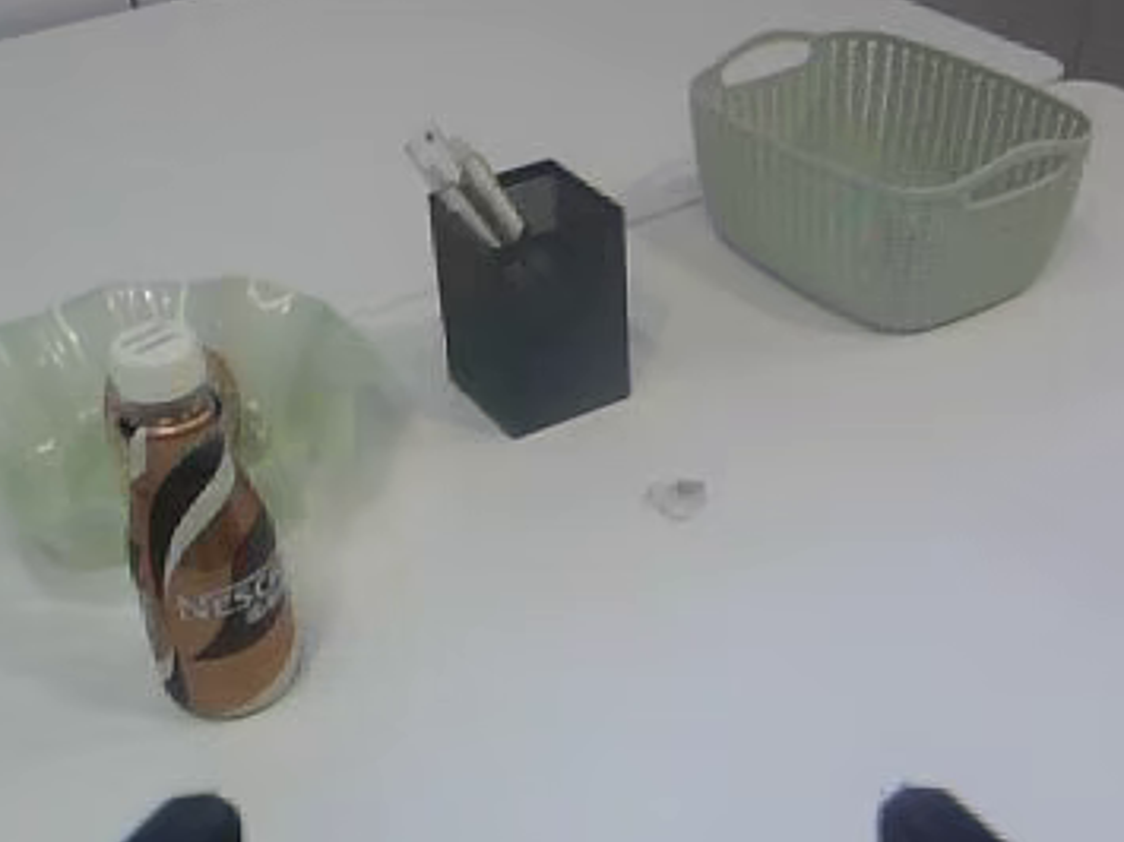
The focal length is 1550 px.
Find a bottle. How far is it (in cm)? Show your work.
Location: (197, 530)
Edges: (128, 535), (261, 504)
Size in pixels = √((261 - 128)² + (535 - 504)²) = 137 px
Actual size ≈ 5.0 cm
Distance = focal length · actual size / size in pixels = 1550 · 5.0 / 137 = 56.6 cm
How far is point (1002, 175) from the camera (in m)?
0.84
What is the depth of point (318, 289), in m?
0.91
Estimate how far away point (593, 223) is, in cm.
73.6
